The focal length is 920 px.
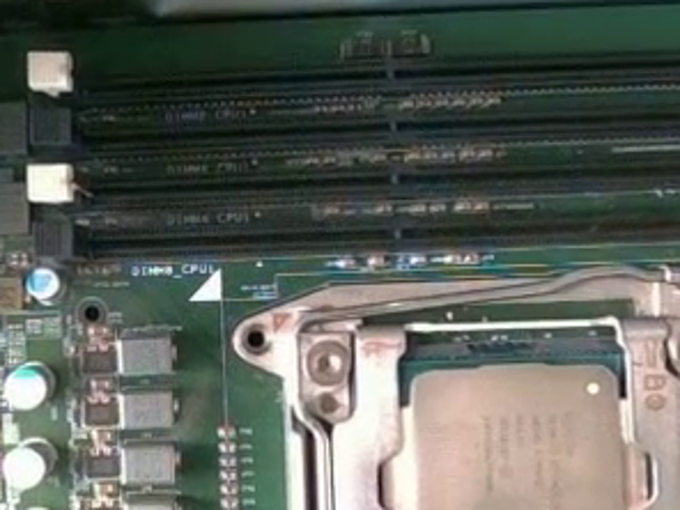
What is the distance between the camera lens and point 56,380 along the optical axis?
0.172 meters

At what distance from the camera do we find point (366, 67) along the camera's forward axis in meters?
0.182

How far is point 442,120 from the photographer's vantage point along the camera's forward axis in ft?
0.599

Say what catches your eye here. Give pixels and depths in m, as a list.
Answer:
- cpu (520, 481): 0.173 m

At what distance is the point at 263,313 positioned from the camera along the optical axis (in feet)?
0.581

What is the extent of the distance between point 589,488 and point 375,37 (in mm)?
94

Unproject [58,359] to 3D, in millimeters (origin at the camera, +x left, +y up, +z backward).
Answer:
(55, -20, -172)

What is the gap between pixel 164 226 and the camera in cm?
17.5

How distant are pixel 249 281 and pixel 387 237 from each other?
0.028 meters

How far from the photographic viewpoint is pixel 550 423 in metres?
0.175

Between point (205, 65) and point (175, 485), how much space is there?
0.269 ft

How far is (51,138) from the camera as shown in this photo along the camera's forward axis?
0.157m

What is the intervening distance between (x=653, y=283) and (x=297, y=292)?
2.67 inches

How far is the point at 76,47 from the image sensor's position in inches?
6.94

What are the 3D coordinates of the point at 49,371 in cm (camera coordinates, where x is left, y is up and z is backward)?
(5.6, -2.2, -16.9)
